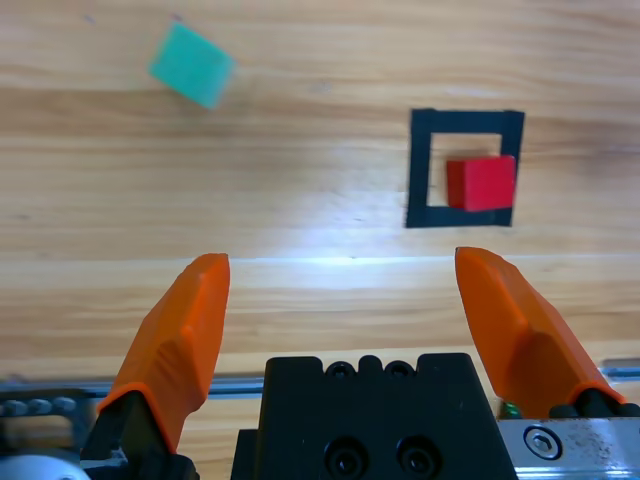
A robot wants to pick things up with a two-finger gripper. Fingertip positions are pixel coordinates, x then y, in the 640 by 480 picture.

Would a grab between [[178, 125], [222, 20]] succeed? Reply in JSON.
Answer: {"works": true}

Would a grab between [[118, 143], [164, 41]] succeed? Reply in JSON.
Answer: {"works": false, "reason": "slips"}

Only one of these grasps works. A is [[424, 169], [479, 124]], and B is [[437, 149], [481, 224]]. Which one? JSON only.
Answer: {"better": "B", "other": "slips"}

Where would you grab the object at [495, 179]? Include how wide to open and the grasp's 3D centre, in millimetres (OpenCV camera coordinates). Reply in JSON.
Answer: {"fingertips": [[467, 131], [474, 228]], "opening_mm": 84, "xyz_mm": [131, -53, 338]}

